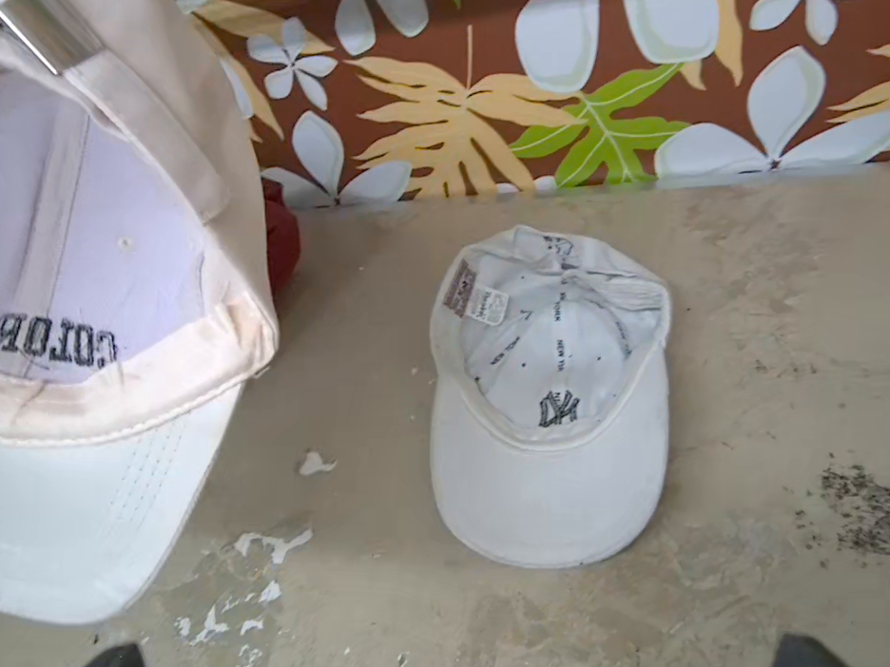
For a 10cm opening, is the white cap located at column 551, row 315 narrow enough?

No

